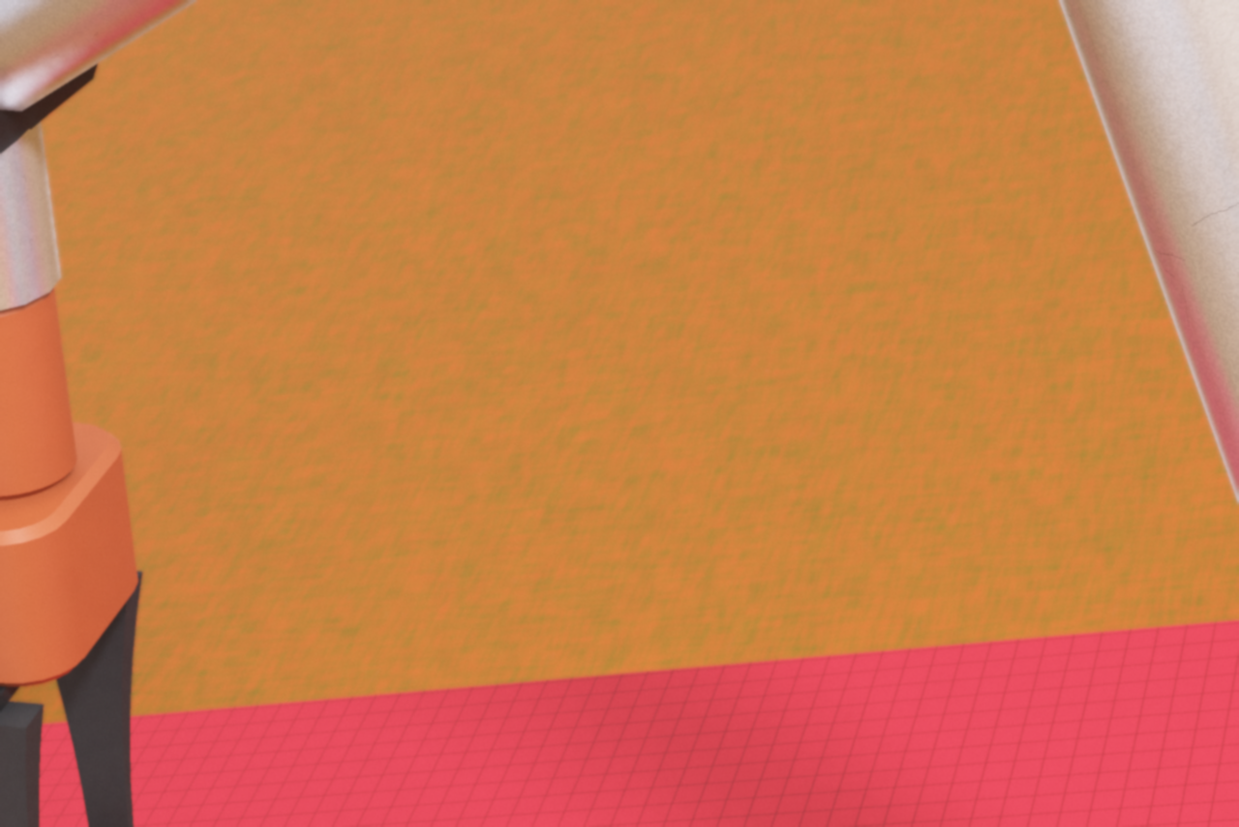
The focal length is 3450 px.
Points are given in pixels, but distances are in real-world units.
- Measure how far pixel (113,516) and pixel (590,45) are from each other.
- around 10 ft
- Can you tell how far pixel (590,45) is from the camera?
- around 13 ft
- I'd like to know which is nearer the camera: pixel (743,446) or pixel (113,516).
- pixel (113,516)
- How far away from the viewer does pixel (177,275) sit?
- around 12 ft
- Distance of pixel (69,587) from the lens?
- around 3 ft
- Tell me which of pixel (382,230) and pixel (1079,54) sits nearer to the lens.
- pixel (1079,54)
- What's the spatial distance between pixel (1079,54) and pixel (382,230)?
- around 10 ft
